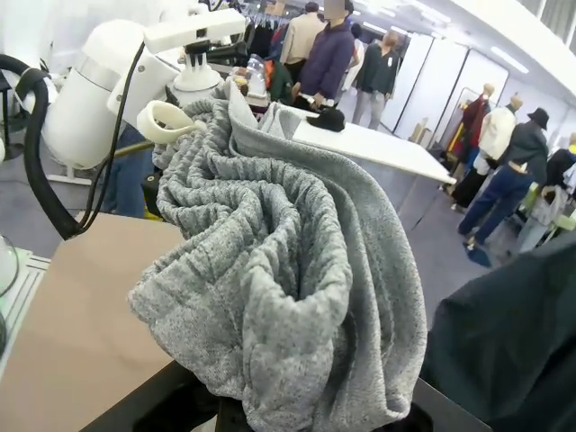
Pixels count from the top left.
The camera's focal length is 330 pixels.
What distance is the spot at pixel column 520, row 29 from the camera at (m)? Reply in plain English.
I'd say 2.58 m.

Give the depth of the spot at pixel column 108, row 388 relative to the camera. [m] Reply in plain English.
Somewhere near 0.43 m.

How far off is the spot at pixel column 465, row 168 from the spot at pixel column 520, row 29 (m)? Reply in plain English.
roughly 1.94 m

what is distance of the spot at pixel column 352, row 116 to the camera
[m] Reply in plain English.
I'd estimate 4.20 m.

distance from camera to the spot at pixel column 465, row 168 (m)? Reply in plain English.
It's roughly 3.55 m from the lens.

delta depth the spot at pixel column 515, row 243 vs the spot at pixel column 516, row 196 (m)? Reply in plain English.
By about 0.47 m.

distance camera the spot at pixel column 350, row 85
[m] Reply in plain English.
3.79 m.

